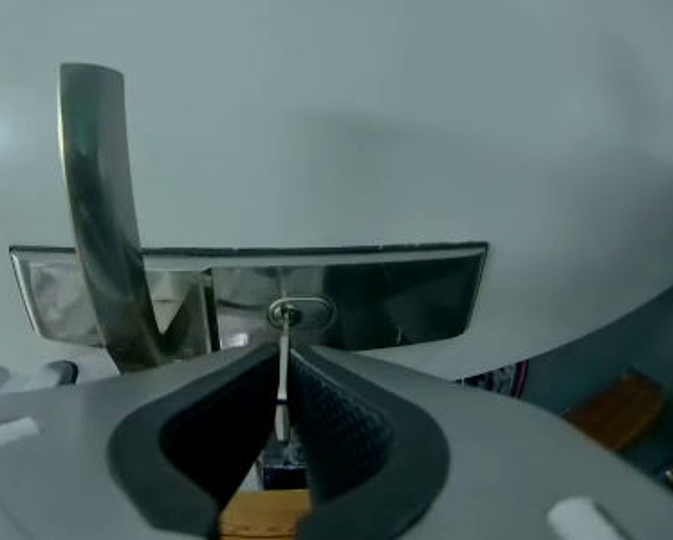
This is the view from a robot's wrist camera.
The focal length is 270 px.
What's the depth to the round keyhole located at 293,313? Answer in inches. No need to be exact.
6 in
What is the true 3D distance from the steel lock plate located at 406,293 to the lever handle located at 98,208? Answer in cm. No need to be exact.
17 cm
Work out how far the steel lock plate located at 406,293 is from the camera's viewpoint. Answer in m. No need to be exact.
0.18 m
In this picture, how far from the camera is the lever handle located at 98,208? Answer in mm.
65 mm
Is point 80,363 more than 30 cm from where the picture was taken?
No
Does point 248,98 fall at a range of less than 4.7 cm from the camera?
No
